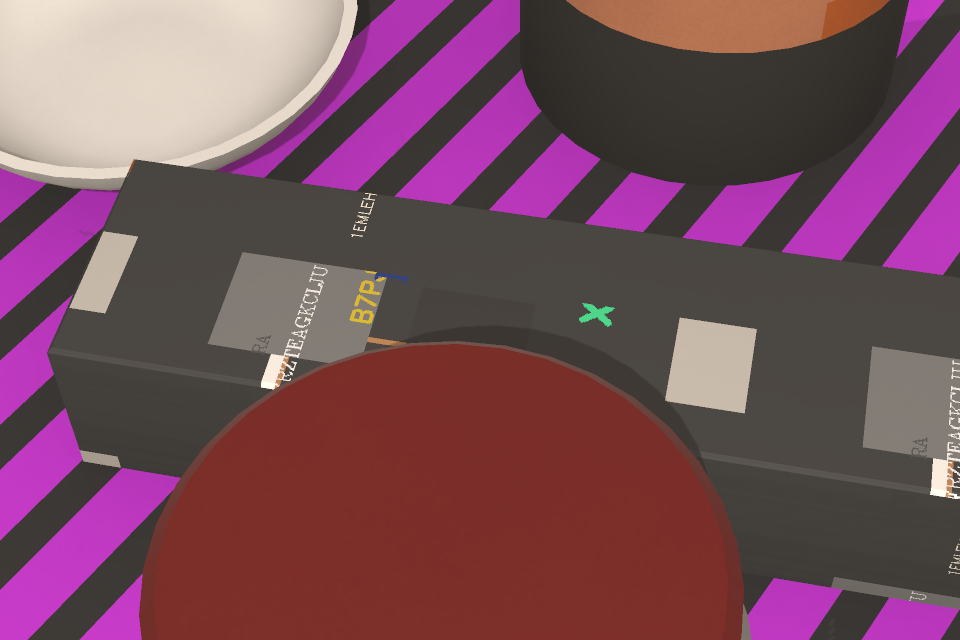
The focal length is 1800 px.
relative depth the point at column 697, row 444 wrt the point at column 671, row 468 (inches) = 3.8
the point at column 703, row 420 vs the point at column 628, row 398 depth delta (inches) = 3.6
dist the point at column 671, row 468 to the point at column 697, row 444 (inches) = 3.8
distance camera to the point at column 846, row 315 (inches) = 13.0
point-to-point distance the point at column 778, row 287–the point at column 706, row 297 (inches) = 0.5
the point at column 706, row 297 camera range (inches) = 13.1
